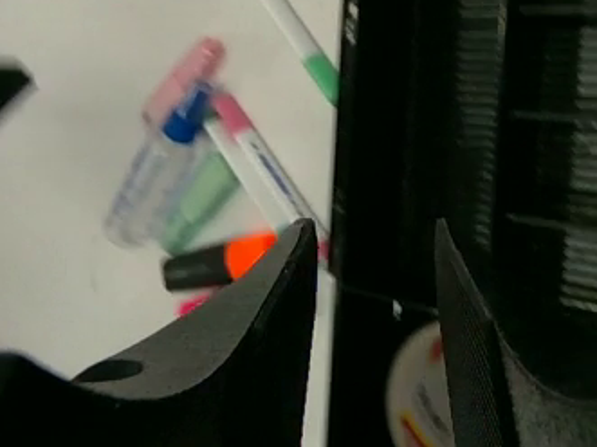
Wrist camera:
| grip width for the blue-capped bottle | 0.032 metres |
| distance between the orange highlighter near (220,264) and the pink highlighter near (201,60) | 0.127 metres |
| the blue-capped bottle depth from viewpoint | 0.446 metres |
